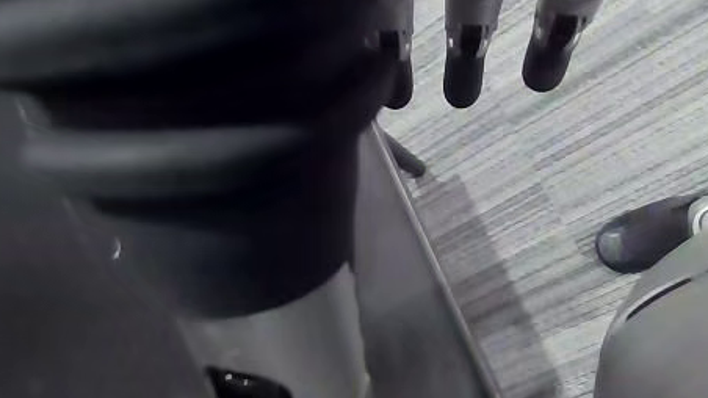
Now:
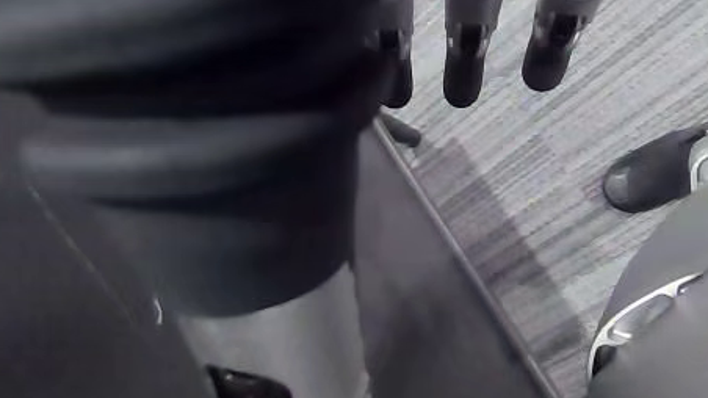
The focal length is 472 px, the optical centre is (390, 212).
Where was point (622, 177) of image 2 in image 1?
[616, 236]
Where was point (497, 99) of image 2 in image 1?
[503, 144]
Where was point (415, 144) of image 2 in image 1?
[419, 175]
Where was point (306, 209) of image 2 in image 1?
on the gripper
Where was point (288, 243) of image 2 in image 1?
on the gripper
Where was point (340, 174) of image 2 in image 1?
on the gripper
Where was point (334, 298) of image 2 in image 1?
on the gripper
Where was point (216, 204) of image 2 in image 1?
on the gripper
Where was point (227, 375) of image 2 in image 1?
on the gripper
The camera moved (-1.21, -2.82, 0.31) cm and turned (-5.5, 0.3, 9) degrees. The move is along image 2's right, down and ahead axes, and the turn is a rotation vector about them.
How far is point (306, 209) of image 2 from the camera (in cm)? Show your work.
In image 1: it moves with the camera, so can't triangulate
Depth by eye ≈ 6.2 cm
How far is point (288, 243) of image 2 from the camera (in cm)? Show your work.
In image 1: it moves with the camera, so can't triangulate
Depth by eye ≈ 6.4 cm
